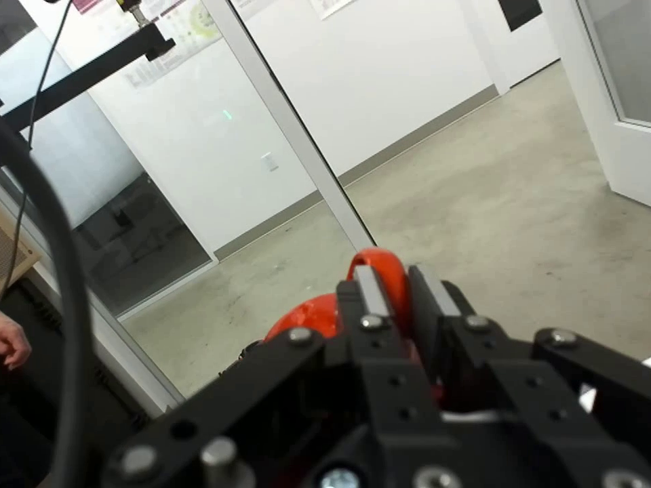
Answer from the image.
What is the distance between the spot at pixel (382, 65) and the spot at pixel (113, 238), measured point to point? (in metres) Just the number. 2.3
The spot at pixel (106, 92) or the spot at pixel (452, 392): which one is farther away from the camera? spot at pixel (106, 92)
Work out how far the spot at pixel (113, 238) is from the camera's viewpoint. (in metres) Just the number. 3.6
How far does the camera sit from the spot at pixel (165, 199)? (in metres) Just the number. 3.5
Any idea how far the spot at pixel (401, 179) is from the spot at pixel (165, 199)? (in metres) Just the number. 1.7
